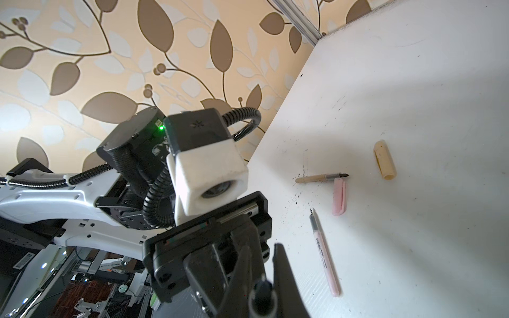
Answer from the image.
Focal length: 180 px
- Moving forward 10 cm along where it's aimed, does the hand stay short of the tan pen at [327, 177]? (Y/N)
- Y.
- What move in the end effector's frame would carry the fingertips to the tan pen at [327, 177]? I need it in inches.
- Right by 4.9 in / down by 3.6 in / forward by 8.2 in.
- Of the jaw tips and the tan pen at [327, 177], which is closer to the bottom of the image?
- The jaw tips.
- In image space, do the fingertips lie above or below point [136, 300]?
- Above.
